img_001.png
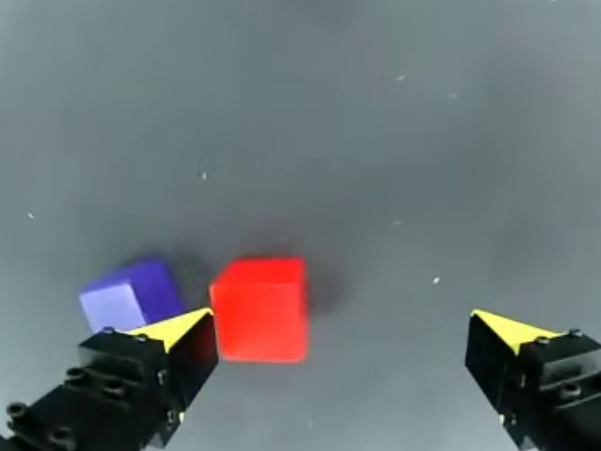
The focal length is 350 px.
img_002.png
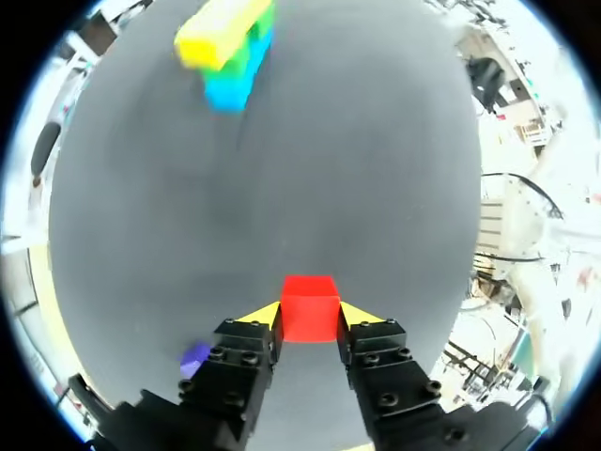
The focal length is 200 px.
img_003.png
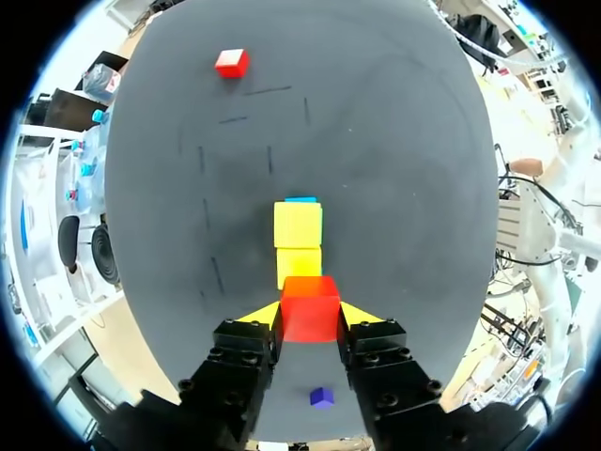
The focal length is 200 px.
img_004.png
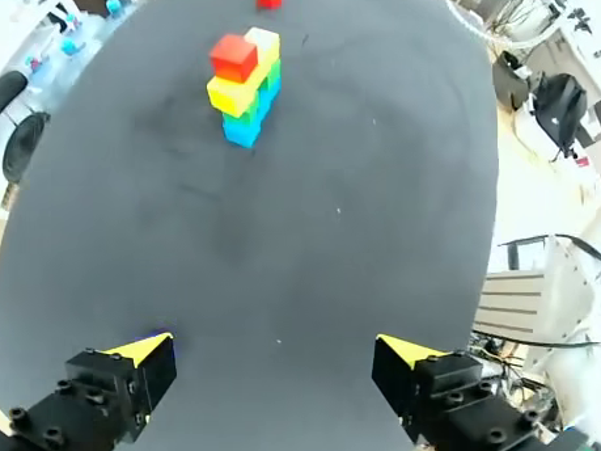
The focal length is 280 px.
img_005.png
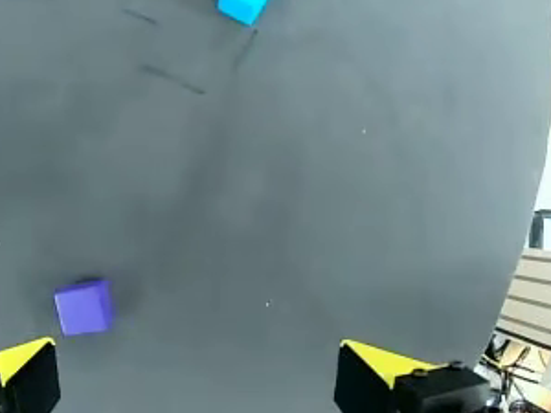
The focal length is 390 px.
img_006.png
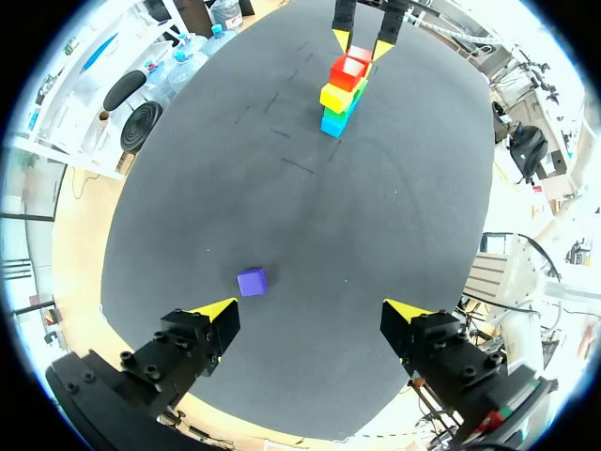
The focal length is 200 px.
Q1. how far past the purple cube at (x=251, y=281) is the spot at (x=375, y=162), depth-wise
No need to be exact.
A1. 0.04 metres farther.

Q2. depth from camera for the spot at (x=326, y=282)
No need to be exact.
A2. It's about 0.27 metres away.

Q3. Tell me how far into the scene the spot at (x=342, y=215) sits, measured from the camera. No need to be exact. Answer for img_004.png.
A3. 0.30 metres or so.

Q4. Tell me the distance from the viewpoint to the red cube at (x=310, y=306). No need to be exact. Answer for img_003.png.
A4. The depth is 0.10 metres.

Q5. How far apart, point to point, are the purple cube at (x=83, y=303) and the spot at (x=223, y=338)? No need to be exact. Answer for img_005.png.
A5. That's roughly 0.10 metres.

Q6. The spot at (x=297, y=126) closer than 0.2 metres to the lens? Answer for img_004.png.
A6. no

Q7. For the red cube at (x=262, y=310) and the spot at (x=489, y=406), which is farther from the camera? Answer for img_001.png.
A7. The spot at (x=489, y=406) is further away.

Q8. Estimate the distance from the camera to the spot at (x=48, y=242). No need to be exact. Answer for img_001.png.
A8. 0.15 metres or so.

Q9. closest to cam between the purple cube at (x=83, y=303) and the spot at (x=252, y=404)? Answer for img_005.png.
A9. Should be the purple cube at (x=83, y=303).

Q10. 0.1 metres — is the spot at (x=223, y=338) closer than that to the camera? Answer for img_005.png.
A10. no

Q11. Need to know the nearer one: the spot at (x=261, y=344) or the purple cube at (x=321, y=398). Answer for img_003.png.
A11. The spot at (x=261, y=344) is nearer.

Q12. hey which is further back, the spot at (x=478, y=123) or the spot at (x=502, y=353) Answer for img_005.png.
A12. Looks like the spot at (x=502, y=353).

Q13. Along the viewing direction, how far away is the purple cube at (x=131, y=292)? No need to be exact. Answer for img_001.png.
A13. Somewhere near 0.12 metres.

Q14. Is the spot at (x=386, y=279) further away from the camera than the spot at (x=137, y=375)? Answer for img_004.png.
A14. yes

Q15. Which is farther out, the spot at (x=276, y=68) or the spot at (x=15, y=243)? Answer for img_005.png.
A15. The spot at (x=276, y=68) is further away.

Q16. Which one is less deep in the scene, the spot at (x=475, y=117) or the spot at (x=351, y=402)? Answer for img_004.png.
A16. The spot at (x=351, y=402).

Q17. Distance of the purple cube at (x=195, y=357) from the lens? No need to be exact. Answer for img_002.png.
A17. That's 0.13 metres.

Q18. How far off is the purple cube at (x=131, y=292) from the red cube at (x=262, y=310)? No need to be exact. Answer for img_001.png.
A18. The distance is about 0.05 metres.

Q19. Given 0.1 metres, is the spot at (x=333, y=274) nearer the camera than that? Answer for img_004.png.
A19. no

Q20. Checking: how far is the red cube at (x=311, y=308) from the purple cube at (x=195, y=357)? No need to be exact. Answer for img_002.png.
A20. I'd say 0.14 metres.

